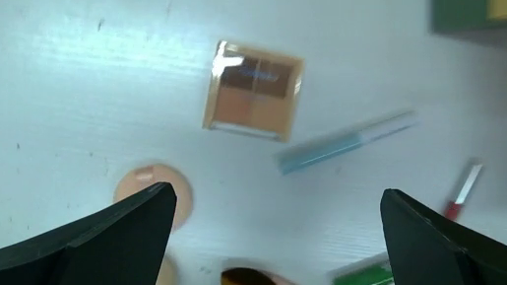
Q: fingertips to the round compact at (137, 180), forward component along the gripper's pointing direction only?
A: roughly 8.7 centimeters
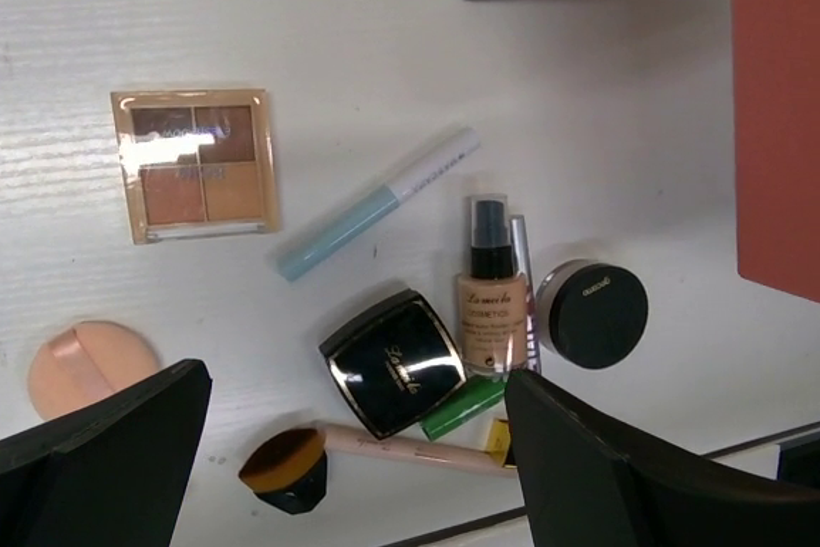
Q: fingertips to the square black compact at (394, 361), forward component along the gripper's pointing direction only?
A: roughly 8.7 centimeters
